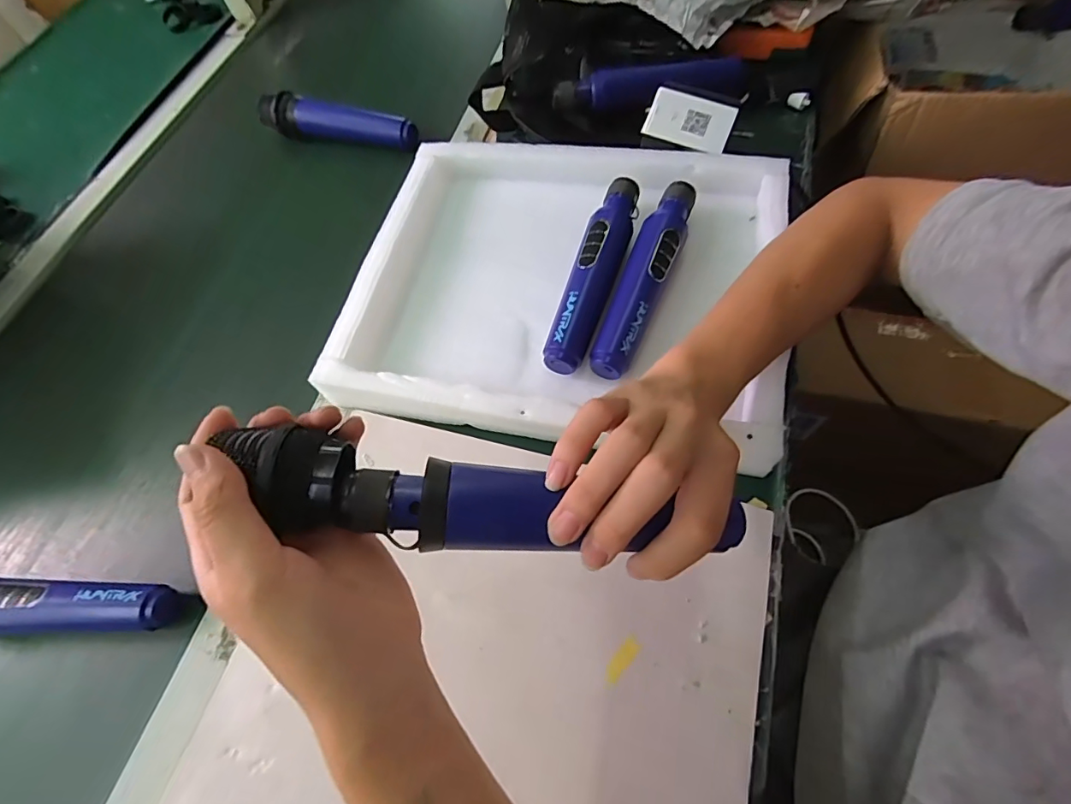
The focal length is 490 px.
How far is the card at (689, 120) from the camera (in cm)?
46.9
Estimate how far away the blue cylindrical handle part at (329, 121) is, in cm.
59.0
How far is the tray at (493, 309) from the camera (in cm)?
42.5
